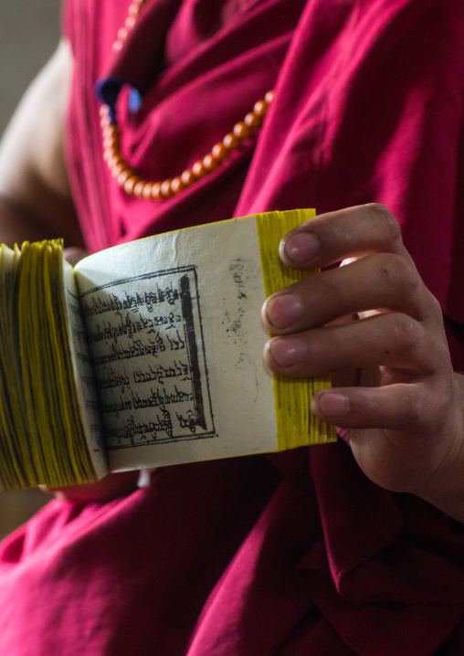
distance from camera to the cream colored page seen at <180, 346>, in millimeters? 299 millimeters
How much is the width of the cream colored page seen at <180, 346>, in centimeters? 7.8 centimeters
